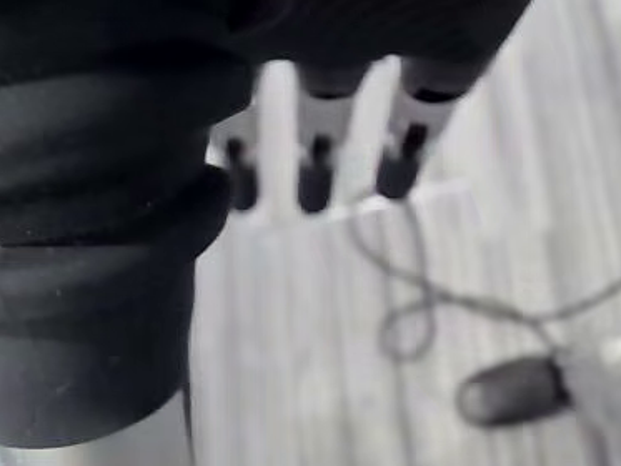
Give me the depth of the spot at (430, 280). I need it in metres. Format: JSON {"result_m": 0.645}
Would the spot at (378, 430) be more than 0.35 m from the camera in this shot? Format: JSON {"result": true}
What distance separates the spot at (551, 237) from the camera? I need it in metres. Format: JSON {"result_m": 0.602}
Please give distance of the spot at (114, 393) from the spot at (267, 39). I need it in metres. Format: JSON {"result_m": 0.055}
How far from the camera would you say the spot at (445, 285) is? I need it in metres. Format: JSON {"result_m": 0.637}
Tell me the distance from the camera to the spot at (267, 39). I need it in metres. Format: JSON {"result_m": 0.077}
